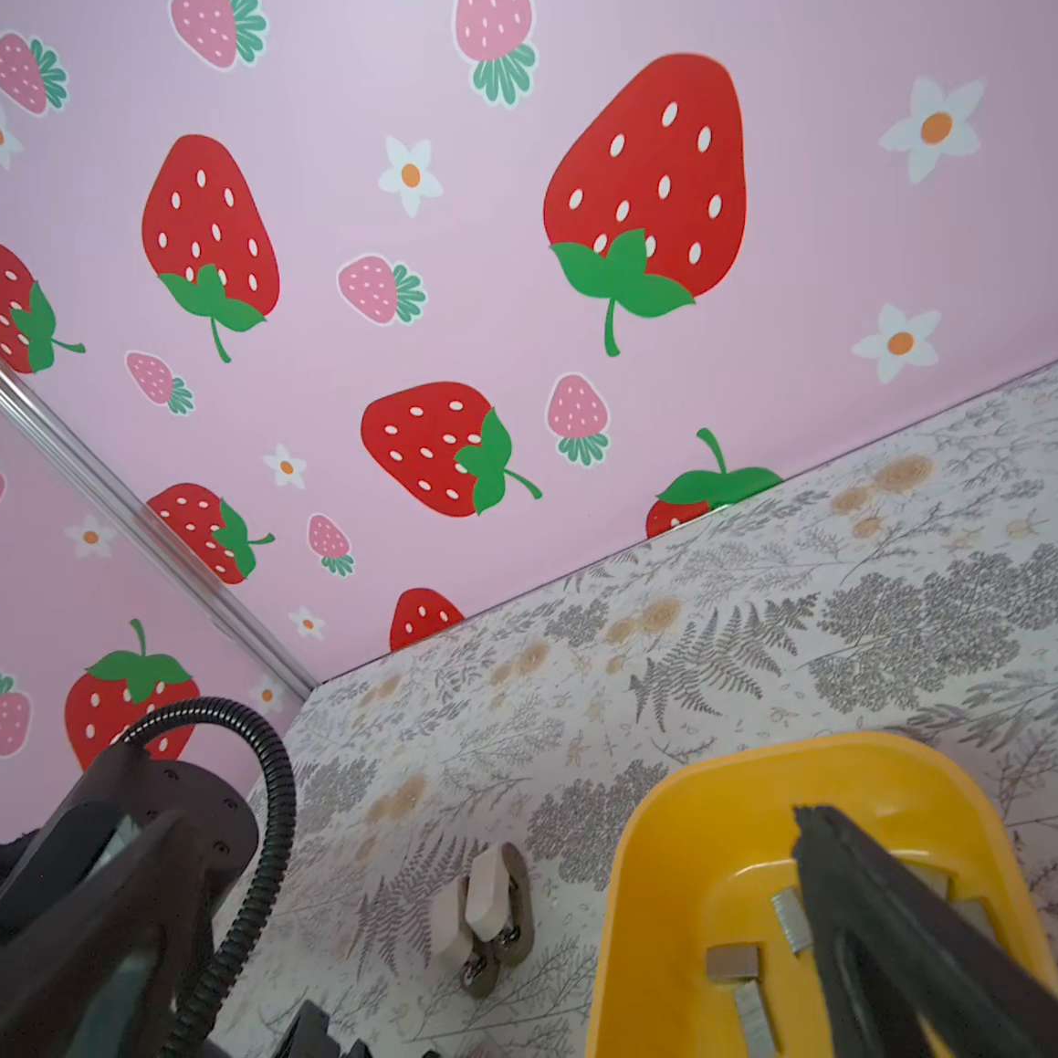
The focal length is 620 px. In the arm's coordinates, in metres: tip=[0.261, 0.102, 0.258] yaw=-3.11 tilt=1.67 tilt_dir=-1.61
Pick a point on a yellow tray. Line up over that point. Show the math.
Yellow tray: at (703, 858)
Spot straight below the gripper: below the picture
Gap right in the picture ≈ -0.032 m
Gap up in the picture ≈ 0.174 m
Picture right, in the arm's axes = (cos(yaw), sin(yaw)) = (cos(-3.11), sin(-3.11)) = (-1.000, -0.032)
Picture up, in the arm's axes = (-sin(yaw), cos(yaw)) = (0.032, -1.000)
Move = gap right · picture right + gap up · picture up = -0.032 · (-1.000, -0.032) + 0.174 · (0.032, -1.000) = (0.038, -0.173) m
Goal = tip + move = (0.261, 0.102) + (0.038, -0.173) = (0.299, -0.071) m
Length of the move = √(0.038² + (-0.173)²) = 0.177 m
Already lined up (within 0.02 m)? 0.177 ≥ 0.02, so no
